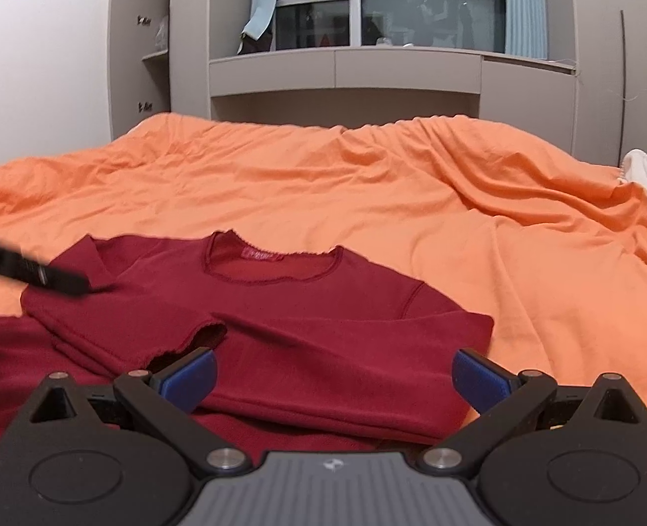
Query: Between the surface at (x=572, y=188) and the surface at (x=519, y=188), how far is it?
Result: 110 mm
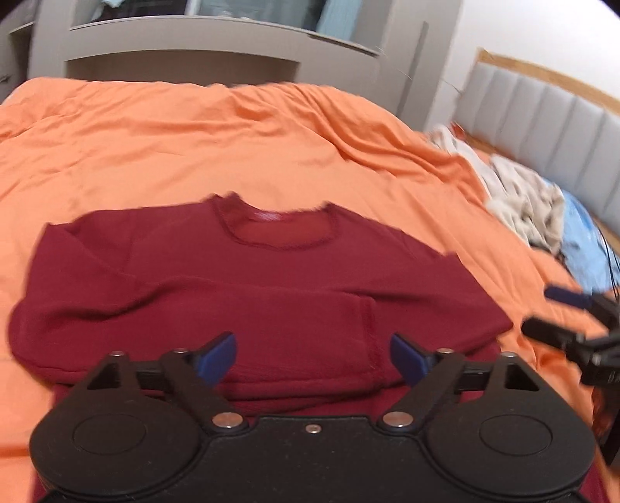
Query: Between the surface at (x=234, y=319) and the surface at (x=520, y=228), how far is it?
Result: 687 mm
